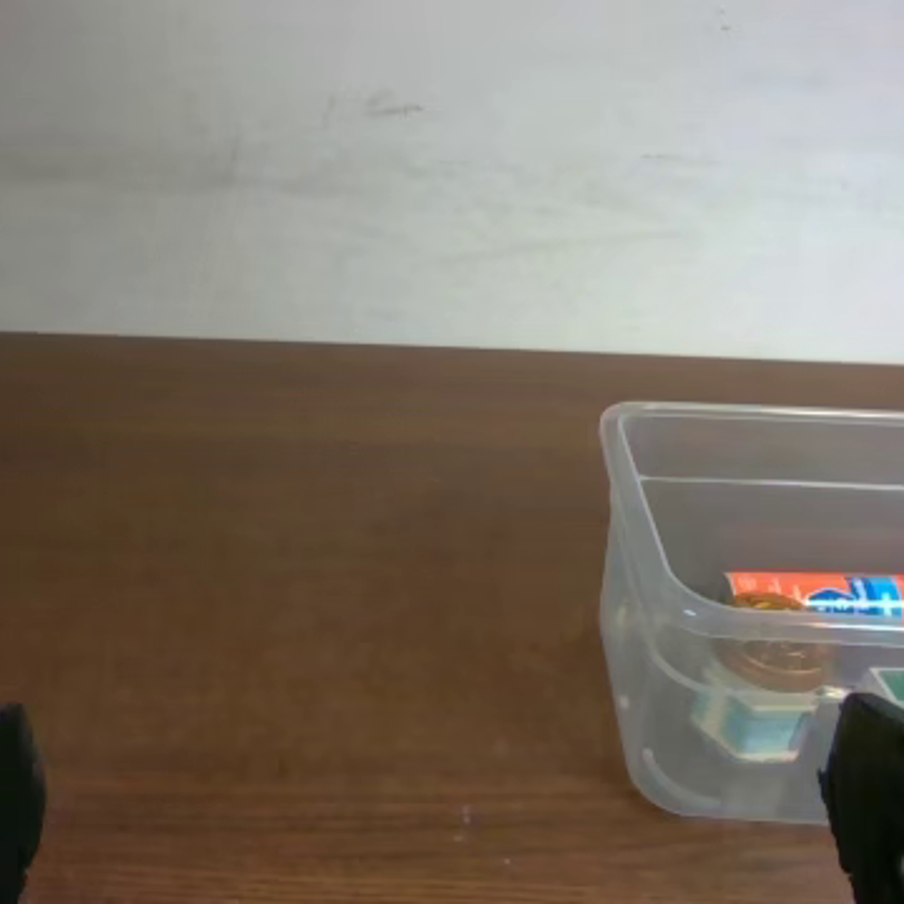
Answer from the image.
For the fingers to line up with the container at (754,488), the hand should shift 13.4 cm right.
Moving straight along its axis, the tool tip reaches the level of the container after 23.7 cm.
